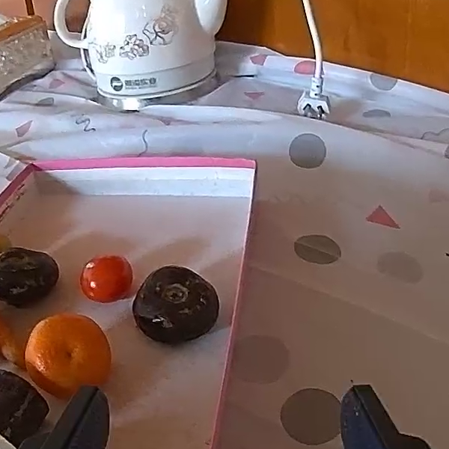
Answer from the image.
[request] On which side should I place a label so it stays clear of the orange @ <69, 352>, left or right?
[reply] Right.
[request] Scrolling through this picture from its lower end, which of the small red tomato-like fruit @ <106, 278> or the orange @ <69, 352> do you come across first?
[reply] The orange.
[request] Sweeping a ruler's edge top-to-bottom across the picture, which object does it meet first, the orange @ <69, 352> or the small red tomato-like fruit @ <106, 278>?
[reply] The small red tomato-like fruit.
